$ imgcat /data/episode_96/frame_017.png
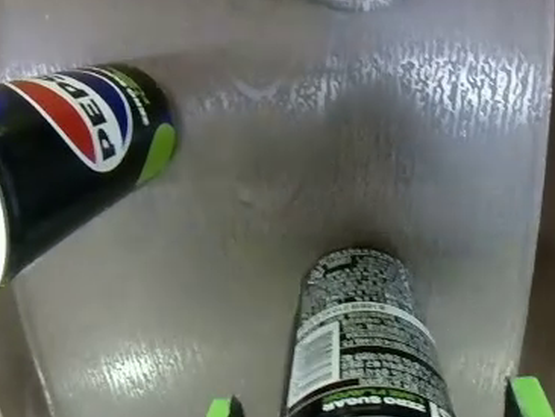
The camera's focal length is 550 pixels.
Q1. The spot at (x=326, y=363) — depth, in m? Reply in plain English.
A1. About 0.13m.

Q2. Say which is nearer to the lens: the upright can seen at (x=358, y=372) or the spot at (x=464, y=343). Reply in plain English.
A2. The upright can seen at (x=358, y=372), it seems.

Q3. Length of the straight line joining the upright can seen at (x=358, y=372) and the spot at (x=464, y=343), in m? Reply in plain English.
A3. Roughly 0.13m in a straight line.

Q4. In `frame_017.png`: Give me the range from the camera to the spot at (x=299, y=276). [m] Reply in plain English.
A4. That's 0.24m.

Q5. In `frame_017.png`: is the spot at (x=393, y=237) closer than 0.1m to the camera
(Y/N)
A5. N

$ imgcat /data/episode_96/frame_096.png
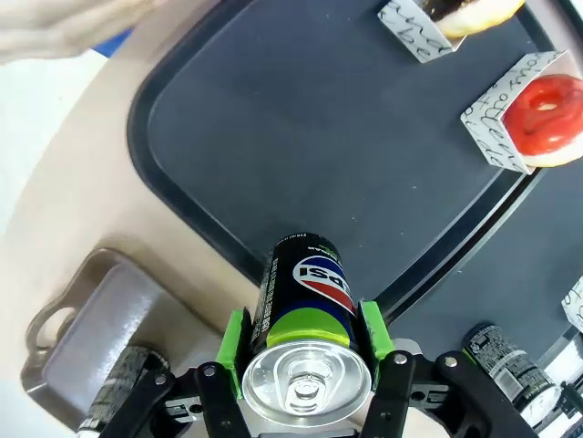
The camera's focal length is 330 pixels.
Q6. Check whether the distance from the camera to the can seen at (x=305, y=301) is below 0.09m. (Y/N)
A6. N

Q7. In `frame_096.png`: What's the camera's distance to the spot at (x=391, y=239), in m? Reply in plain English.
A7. About 0.26m from the camera.

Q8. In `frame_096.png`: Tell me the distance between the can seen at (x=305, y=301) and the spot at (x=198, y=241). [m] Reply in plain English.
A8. 0.15m

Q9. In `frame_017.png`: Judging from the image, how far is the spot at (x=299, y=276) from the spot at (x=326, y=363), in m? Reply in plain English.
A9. Estimated: 0.10m.

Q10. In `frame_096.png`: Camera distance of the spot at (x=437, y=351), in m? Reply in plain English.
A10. It's about 0.30m away.

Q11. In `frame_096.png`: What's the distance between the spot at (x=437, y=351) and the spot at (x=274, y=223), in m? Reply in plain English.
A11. Roughly 0.21m in a straight line.

